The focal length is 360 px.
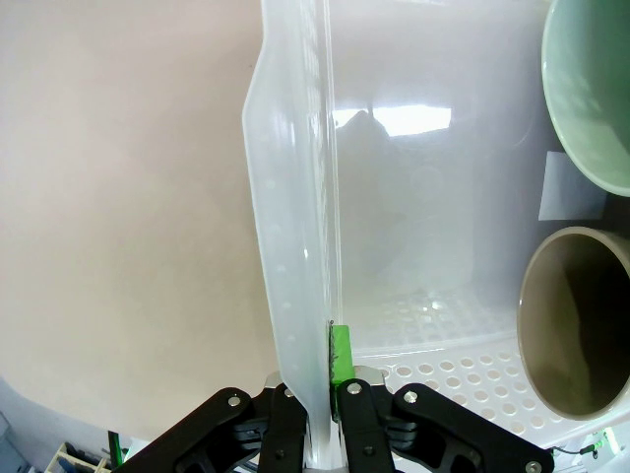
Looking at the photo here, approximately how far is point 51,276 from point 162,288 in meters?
0.107

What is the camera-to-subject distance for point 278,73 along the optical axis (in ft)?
0.230

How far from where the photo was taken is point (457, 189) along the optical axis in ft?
0.560

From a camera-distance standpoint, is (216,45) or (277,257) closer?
(277,257)

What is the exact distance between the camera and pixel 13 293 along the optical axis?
0.239 metres

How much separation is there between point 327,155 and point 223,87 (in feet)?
0.201

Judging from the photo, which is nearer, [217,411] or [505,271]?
[217,411]

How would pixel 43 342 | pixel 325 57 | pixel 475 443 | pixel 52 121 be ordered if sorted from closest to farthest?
pixel 475 443 → pixel 325 57 → pixel 52 121 → pixel 43 342

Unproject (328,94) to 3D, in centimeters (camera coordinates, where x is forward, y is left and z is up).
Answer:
(15.7, -0.6, 6.9)

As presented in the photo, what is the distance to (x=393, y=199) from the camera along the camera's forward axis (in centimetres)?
17.6

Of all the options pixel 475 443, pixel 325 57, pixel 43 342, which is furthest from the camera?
pixel 43 342

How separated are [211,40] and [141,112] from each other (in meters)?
0.054

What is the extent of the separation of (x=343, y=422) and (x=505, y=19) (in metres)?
0.183

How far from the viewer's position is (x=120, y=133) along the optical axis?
6.81 inches

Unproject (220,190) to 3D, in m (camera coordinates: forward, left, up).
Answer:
(0.183, 0.050, 0.027)

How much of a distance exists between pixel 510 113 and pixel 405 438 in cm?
15.2

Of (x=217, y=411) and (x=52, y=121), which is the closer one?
(x=217, y=411)

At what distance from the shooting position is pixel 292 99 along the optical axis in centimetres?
7.2

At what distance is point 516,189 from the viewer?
0.167 m

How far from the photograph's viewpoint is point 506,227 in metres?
0.176

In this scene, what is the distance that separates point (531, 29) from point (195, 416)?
212mm

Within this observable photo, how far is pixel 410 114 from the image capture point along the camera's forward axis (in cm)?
15.8

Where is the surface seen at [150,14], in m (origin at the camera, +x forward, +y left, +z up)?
(0.144, 0.085, 0.118)
